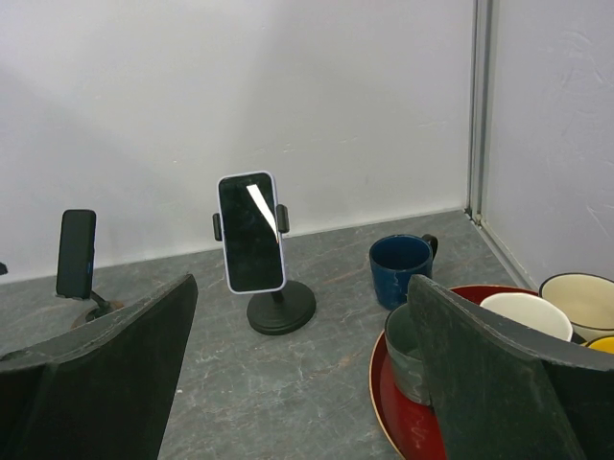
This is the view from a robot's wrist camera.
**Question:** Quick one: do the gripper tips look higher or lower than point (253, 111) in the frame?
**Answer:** lower

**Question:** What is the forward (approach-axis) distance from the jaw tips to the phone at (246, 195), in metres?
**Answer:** 0.253 metres

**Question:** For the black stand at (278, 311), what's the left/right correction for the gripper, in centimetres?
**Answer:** left: 3.8 centimetres

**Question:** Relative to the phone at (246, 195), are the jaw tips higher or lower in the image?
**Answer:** lower

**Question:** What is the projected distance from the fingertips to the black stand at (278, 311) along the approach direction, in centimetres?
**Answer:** 20.2 centimetres

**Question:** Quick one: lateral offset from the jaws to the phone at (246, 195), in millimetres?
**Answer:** left: 69 millimetres

